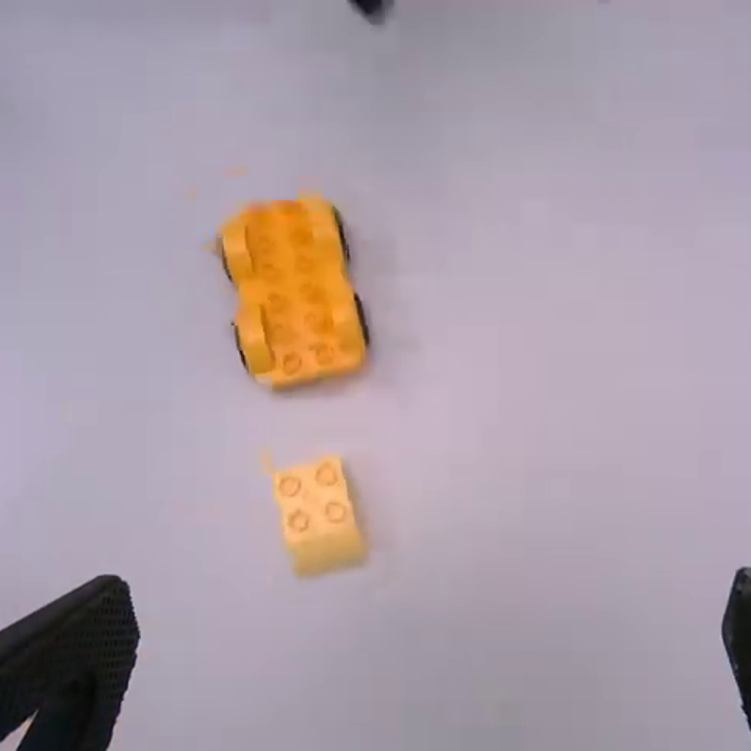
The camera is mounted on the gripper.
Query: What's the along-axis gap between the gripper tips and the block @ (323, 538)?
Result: Around 14.0 centimetres to go.
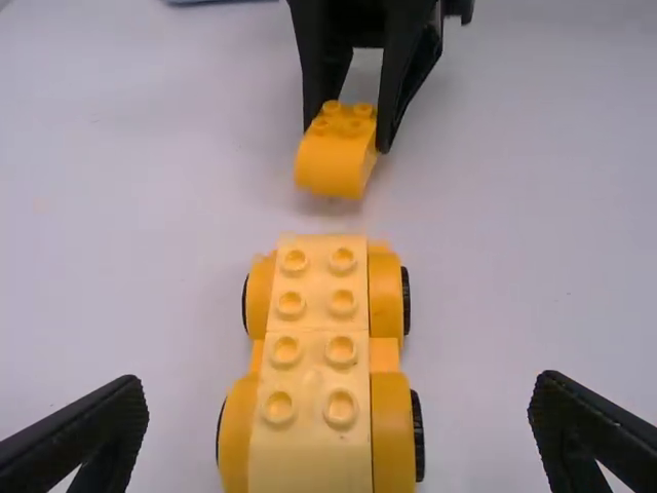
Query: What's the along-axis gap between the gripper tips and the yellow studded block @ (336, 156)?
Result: Around 10.6 centimetres to go.
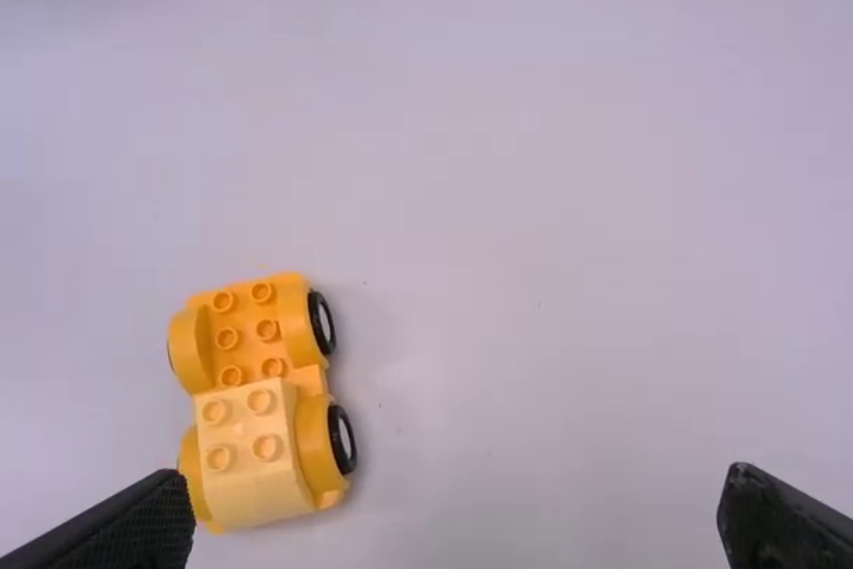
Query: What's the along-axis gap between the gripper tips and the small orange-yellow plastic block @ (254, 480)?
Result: Around 6.8 centimetres to go.
